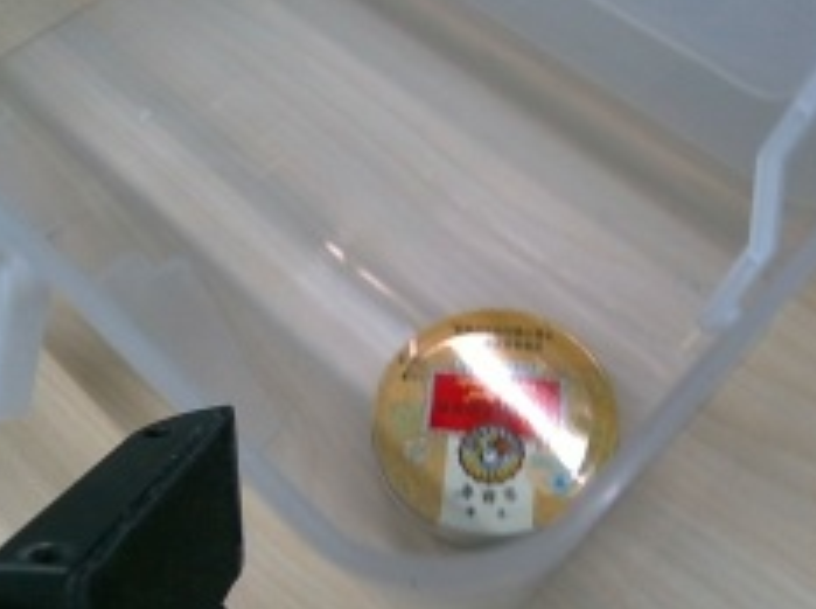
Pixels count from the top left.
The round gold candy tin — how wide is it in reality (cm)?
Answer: about 6.5 centimetres
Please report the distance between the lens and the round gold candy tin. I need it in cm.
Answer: about 22.2 centimetres
